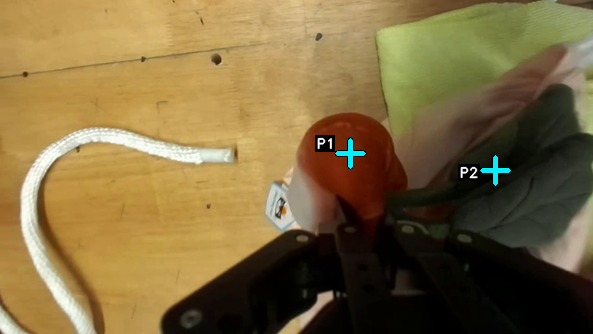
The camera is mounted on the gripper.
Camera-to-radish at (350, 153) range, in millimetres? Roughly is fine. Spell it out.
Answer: one hundred fifty-nine millimetres
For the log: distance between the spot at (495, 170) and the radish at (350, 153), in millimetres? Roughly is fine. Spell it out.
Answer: eighty millimetres
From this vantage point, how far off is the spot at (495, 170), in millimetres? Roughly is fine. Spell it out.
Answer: one hundred seventy-seven millimetres
